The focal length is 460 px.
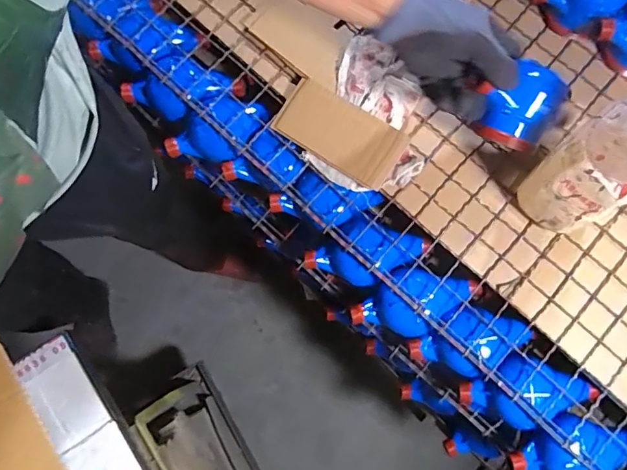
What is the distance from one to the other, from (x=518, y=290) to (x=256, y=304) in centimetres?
80.5

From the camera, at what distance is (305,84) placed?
1.848ft

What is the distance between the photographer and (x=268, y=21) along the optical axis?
59.1cm

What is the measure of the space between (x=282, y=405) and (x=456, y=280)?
0.778 metres

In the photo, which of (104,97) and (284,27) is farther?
(284,27)

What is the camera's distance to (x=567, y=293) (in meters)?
0.529

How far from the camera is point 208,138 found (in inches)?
23.26

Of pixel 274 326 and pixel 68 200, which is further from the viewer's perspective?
pixel 274 326

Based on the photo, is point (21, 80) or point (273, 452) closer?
point (21, 80)

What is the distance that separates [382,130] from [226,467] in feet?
2.406

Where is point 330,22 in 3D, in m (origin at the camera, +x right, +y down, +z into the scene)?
(0.022, -0.273, 0.586)

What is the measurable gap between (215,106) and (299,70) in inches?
4.62

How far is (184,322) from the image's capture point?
48.05 inches

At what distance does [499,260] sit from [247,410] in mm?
841

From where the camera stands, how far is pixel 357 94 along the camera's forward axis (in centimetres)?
55.1

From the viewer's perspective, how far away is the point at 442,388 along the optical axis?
0.609 metres

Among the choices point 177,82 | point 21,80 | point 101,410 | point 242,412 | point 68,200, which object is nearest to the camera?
point 21,80

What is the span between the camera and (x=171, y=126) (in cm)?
68.2

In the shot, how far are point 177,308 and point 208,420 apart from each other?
1.253ft

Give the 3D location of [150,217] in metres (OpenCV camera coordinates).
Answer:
(-0.256, -0.028, 0.719)

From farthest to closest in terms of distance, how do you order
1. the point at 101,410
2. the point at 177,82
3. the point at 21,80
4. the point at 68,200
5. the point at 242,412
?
the point at 242,412 → the point at 101,410 → the point at 177,82 → the point at 68,200 → the point at 21,80

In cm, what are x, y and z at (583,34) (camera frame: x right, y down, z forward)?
(34.2, -25.3, 57.4)

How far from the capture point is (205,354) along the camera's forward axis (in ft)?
3.930
